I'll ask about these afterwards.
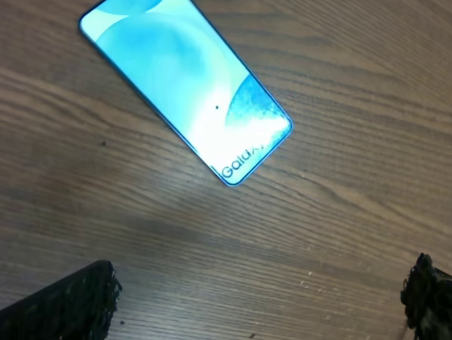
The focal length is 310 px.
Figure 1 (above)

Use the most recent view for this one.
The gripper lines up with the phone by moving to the left.
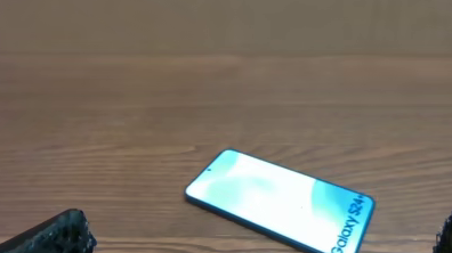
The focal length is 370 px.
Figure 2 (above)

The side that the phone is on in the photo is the right.
